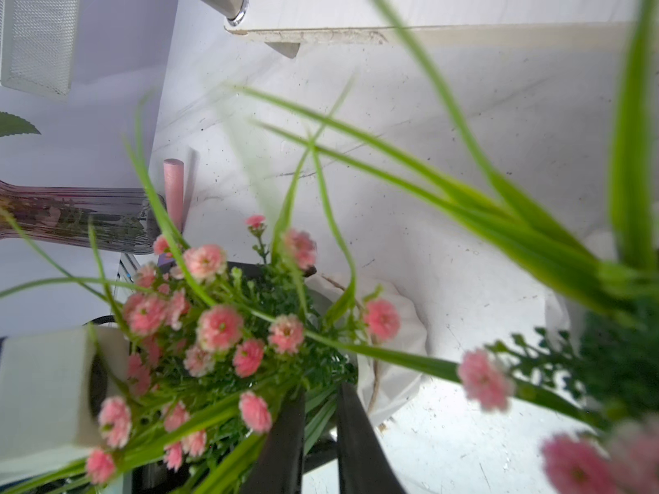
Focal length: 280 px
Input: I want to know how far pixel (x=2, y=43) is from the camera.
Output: Looks like 0.262 m.
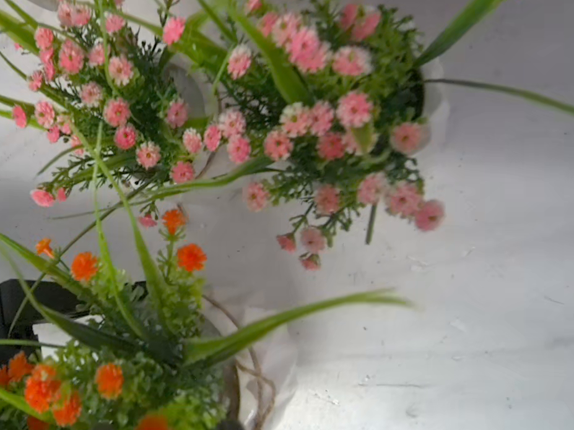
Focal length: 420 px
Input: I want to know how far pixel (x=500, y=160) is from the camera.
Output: Looks like 0.280 m.
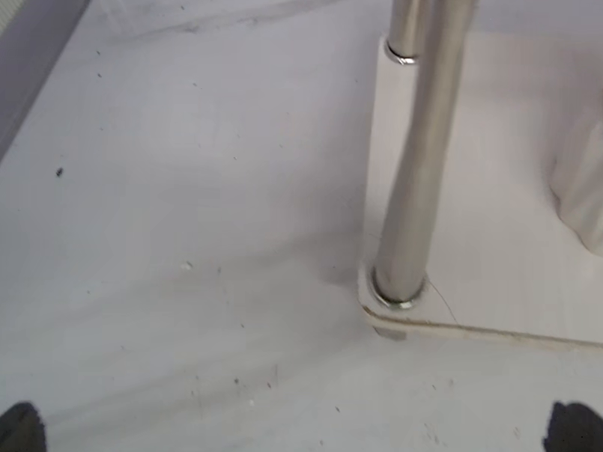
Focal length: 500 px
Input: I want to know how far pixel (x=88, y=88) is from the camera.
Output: Looks like 0.442 m.
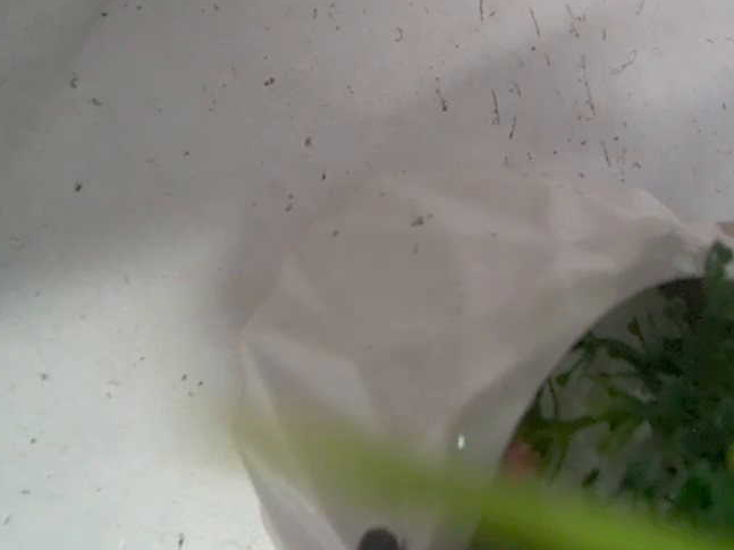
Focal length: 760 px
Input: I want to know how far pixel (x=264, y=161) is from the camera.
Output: Looks like 0.193 m.
